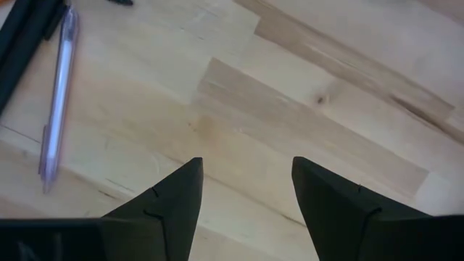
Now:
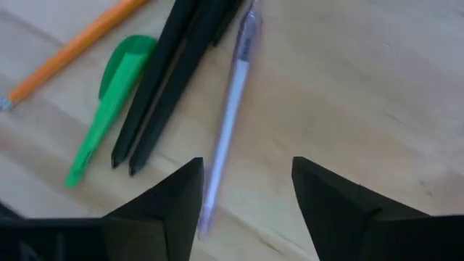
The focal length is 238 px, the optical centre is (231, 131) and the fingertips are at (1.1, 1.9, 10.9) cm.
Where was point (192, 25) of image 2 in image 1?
[26, 23]
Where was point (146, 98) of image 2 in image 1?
out of view
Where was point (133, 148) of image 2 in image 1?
out of view
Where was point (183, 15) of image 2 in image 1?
[19, 20]
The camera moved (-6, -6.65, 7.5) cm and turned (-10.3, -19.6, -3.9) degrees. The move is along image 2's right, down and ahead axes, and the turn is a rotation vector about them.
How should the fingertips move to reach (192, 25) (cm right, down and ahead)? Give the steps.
Match in image 1: (26, 23)
Lens distortion: too large to triangulate
Estimated depth ~ 11.5 cm
Right of the camera = (x - centre x) * depth / focal length = (192 - 231) * 11.5 / 238 = -1.9 cm
Down from the camera = (y - centre y) * depth / focal length = (25 - 131) * 11.5 / 238 = -5.1 cm
From the fingertips = (right, down, depth) - fingertips = (-1.9, -5.1, 11.5) - (1.1, 1.9, 10.9) = (-3.0, -7.0, 0.6) cm
Between the fingers? no
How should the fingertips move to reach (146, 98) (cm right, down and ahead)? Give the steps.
Match in image 1: out of view, so can't triangulate
Estimated depth ~ 13.5 cm
Right of the camera = (x - centre x) * depth / focal length = (146 - 231) * 13.5 / 238 = -4.8 cm
Down from the camera = (y - centre y) * depth / focal length = (98 - 131) * 13.5 / 238 = -1.9 cm
From the fingertips = (right, down, depth) - fingertips = (-4.8, -1.9, 13.5) - (1.1, 1.9, 10.9) = (-5.9, -3.8, 2.6) cm
Between the fingers? no
